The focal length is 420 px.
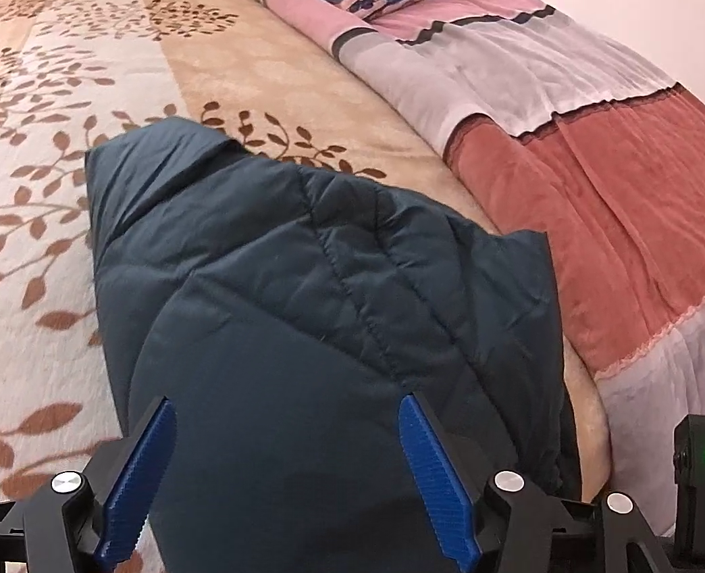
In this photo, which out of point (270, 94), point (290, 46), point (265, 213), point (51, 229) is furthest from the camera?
point (290, 46)

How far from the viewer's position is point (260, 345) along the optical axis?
0.510ft

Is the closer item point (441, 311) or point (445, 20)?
point (441, 311)

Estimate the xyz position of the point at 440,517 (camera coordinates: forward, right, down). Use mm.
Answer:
(81, 21, 51)

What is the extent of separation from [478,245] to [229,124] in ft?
1.146

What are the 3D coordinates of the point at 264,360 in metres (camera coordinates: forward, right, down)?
(0.153, -0.033, 0.028)

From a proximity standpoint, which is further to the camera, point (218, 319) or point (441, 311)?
point (441, 311)

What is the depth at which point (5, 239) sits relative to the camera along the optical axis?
243mm

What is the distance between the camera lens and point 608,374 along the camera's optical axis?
37.7cm

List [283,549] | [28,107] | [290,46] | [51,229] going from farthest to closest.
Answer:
[290,46], [28,107], [51,229], [283,549]

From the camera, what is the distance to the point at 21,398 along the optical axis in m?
0.186

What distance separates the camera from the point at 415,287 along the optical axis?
20.1 centimetres

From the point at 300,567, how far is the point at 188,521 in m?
0.045

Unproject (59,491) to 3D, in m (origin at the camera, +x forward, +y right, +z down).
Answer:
(0.057, -0.055, 0.040)

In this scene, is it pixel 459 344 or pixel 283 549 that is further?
pixel 459 344

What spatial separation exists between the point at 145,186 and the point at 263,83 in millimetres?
433

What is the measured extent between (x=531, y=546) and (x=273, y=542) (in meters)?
0.101

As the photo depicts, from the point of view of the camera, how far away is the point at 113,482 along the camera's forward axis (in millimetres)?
66

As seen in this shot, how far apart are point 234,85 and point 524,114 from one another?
1.531 ft

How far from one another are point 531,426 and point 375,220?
141 millimetres

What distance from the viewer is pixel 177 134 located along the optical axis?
0.713 ft

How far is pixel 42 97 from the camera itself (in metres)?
0.368

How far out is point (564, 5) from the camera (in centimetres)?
82.4
